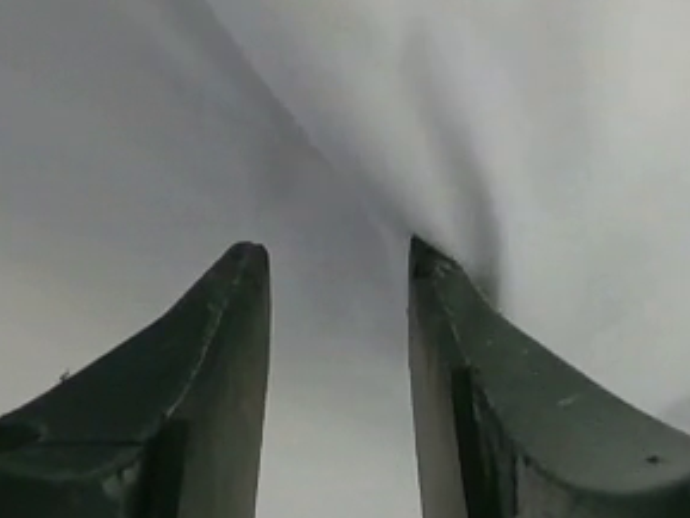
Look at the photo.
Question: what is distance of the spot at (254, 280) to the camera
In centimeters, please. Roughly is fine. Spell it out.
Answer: Thirteen centimetres.

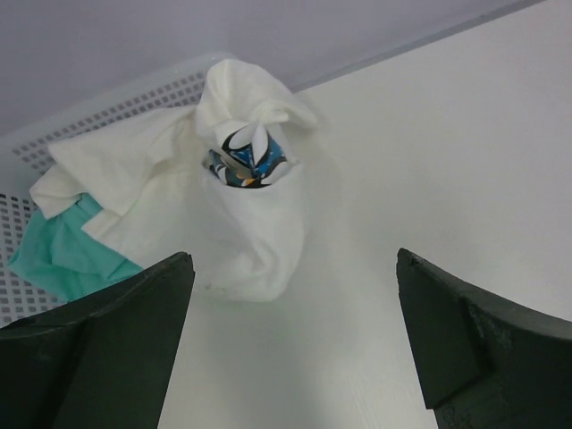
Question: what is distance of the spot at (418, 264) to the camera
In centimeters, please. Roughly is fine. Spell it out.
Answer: Twelve centimetres.

